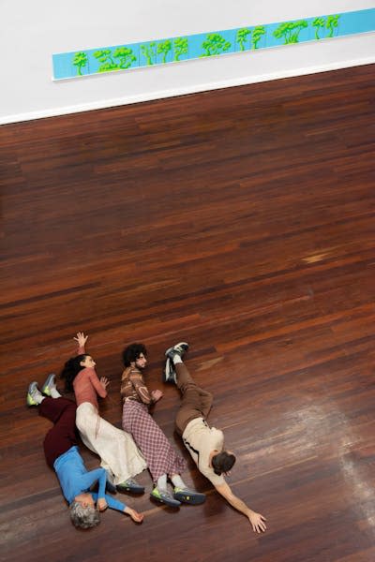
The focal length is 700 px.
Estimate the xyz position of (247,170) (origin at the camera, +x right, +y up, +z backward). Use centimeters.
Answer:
(45, 84, -535)

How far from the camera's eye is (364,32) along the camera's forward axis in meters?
6.27

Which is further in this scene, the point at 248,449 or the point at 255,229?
the point at 255,229

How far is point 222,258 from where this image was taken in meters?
4.68

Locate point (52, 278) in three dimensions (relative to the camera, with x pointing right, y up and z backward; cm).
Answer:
(-88, 2, -457)

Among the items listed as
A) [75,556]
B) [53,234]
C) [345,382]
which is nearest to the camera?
[75,556]

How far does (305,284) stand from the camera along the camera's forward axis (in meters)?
4.50

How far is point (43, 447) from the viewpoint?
3645 millimetres

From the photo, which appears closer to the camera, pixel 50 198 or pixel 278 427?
pixel 278 427

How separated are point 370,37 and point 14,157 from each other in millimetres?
3360

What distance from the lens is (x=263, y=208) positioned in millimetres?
5047

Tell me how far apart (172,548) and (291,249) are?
86.7 inches

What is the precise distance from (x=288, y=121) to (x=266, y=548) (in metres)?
3.65

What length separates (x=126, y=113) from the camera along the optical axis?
5.89 m

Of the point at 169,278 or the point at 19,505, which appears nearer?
the point at 19,505

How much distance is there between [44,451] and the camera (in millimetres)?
3631

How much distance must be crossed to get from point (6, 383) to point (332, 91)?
12.8ft

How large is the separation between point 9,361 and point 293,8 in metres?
3.83

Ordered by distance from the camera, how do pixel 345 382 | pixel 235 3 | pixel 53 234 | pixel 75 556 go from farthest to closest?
1. pixel 235 3
2. pixel 53 234
3. pixel 345 382
4. pixel 75 556

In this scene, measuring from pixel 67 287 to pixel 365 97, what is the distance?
10.6 feet

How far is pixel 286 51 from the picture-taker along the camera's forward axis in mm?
6141

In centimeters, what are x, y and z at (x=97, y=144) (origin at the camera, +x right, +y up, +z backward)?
(-71, 109, -559)

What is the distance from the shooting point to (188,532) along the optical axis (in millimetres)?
3328
